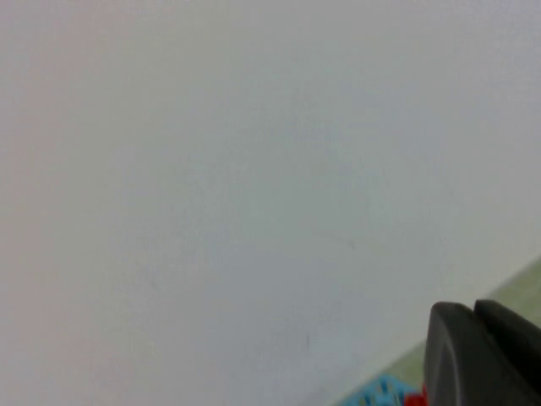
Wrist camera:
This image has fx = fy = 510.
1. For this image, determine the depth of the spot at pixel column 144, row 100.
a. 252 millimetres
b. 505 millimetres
b. 505 millimetres
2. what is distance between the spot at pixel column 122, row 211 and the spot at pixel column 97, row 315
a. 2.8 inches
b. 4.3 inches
b. 4.3 inches
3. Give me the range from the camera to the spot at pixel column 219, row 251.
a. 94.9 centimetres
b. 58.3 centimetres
b. 58.3 centimetres
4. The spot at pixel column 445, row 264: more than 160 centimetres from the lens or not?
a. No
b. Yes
a. No
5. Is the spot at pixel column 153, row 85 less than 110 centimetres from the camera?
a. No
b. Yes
b. Yes
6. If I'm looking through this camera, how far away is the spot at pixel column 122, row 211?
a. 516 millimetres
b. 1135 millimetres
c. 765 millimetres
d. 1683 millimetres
a. 516 millimetres
